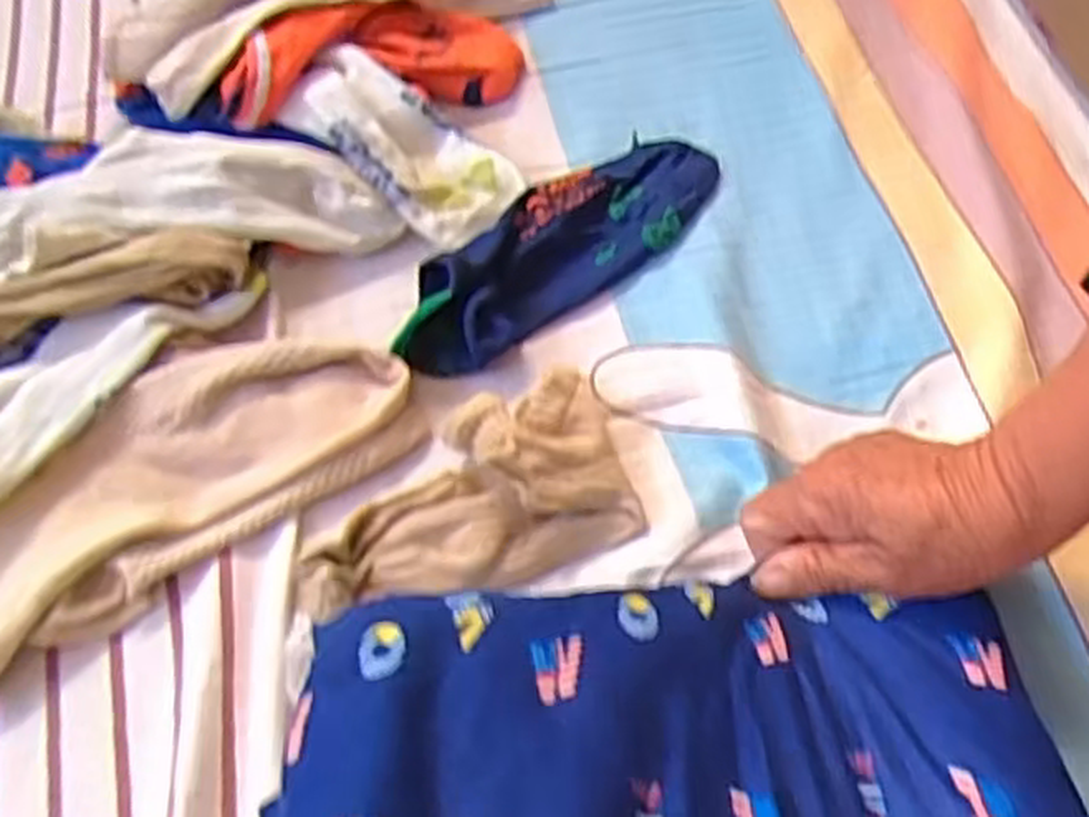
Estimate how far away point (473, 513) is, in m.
0.391
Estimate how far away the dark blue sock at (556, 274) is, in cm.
48.0
